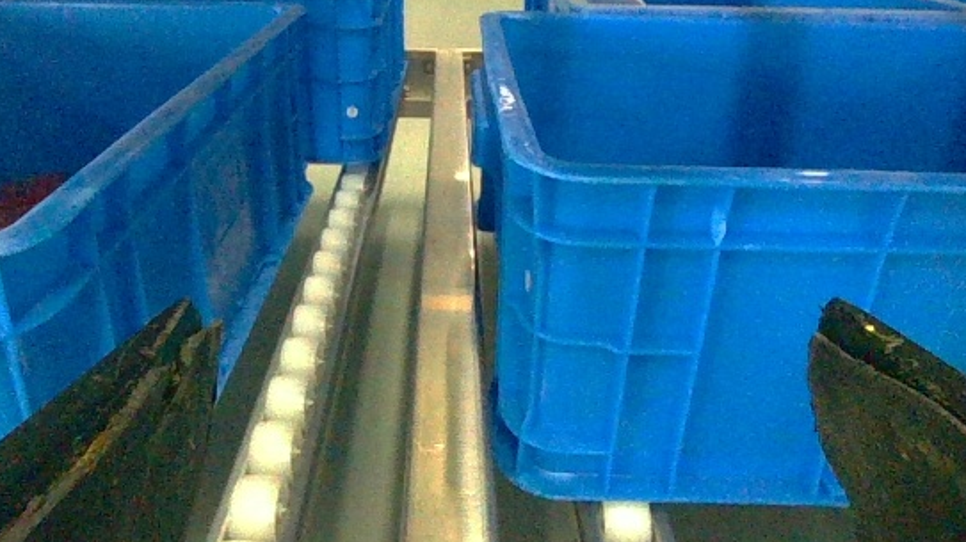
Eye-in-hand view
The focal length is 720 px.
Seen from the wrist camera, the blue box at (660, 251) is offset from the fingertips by 70 millimetres to the right.
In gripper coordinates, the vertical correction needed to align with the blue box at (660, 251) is 95 millimetres down.
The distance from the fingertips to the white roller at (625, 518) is 274 millimetres.
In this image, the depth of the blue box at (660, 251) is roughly 272 millimetres.
